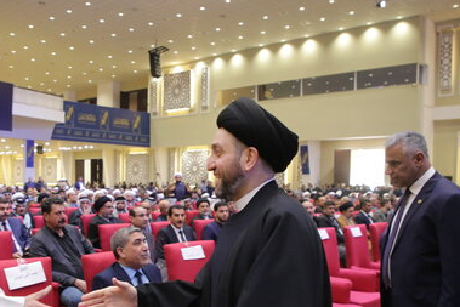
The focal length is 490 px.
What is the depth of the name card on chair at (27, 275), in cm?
315.4
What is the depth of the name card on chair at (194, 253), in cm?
400.0
